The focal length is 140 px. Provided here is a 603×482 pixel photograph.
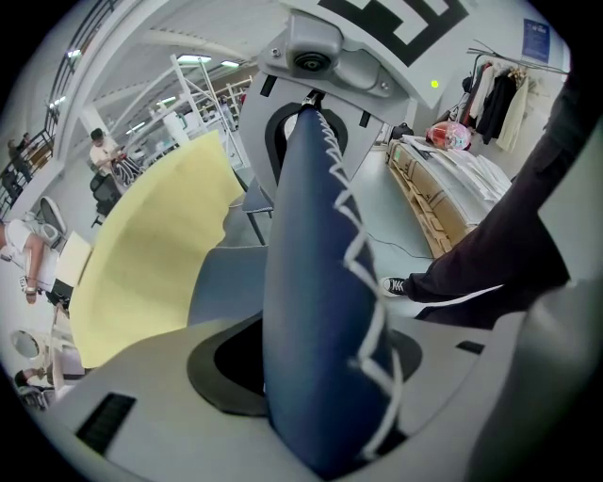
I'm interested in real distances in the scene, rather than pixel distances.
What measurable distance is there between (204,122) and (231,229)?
4.845ft

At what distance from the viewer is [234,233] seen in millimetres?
1169

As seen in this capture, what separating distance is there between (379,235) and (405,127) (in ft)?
4.494

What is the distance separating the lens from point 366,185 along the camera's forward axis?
4.106ft

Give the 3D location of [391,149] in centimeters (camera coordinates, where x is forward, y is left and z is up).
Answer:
(119.9, -91.1, 92.5)

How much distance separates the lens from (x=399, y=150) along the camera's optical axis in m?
1.066

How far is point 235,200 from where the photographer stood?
0.879 metres

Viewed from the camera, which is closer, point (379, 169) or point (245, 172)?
point (379, 169)

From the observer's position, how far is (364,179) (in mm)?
1312

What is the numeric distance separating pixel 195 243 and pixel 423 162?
5.164ft

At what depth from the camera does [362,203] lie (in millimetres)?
1137

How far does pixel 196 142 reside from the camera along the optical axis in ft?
1.850

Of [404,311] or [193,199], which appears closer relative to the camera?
[193,199]

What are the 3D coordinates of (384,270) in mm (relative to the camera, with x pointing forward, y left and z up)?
(836, -525, -212)

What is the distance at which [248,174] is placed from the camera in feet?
5.540

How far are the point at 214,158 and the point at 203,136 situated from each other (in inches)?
8.48

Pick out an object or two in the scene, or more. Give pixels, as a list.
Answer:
- yellow tabletop [152, 253]

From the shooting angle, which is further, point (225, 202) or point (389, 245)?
point (389, 245)
